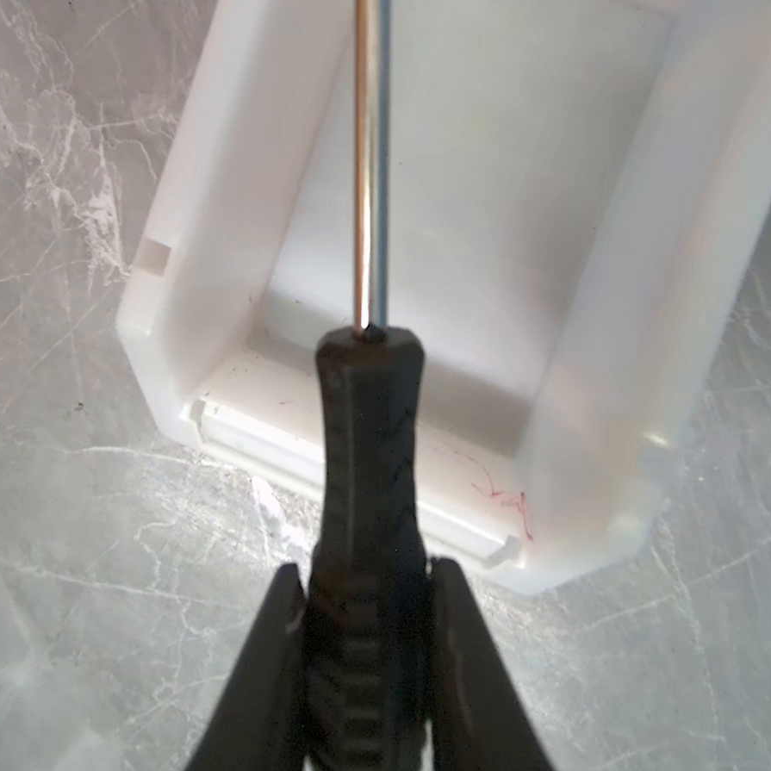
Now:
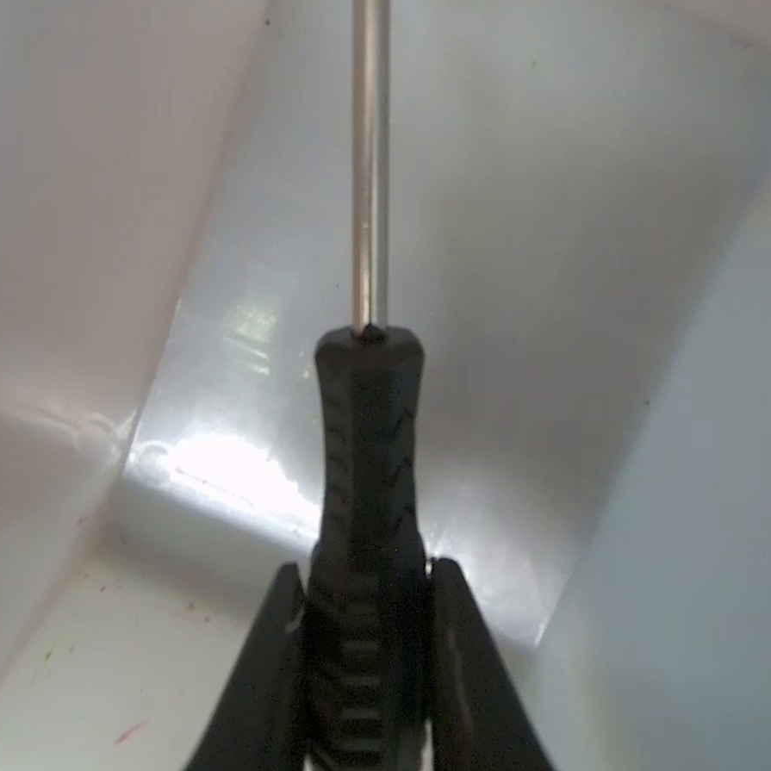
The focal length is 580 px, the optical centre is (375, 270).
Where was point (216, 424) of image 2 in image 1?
[326, 258]
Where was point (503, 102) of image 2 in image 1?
[501, 48]
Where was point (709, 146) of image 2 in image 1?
[624, 70]
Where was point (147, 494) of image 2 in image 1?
[282, 303]
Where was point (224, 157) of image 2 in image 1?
[337, 83]
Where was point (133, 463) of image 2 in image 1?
[275, 282]
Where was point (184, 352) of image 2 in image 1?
[307, 203]
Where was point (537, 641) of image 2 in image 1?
[529, 398]
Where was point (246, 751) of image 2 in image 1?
on the gripper
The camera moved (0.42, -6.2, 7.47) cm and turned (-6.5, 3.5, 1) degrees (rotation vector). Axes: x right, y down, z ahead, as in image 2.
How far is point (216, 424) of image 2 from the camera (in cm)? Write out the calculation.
In image 1: (326, 258)
Lens distortion: small, but non-square pixels can throw off triangulation
Depth ~ 13.0 cm
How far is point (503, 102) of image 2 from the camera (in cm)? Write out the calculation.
In image 1: (501, 48)
Lens distortion: small, but non-square pixels can throw off triangulation
Depth ~ 11.6 cm
